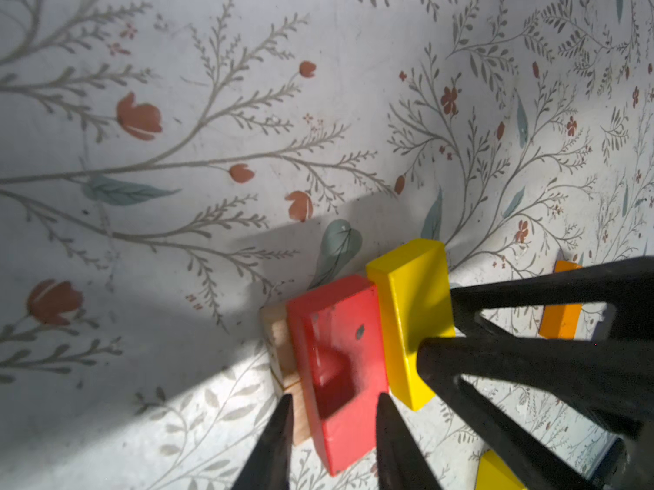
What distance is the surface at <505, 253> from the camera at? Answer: 19.2 centimetres
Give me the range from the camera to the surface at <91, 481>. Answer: 9.3 centimetres
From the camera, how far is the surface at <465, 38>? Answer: 14.7 centimetres
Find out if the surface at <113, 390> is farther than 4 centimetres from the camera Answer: Yes
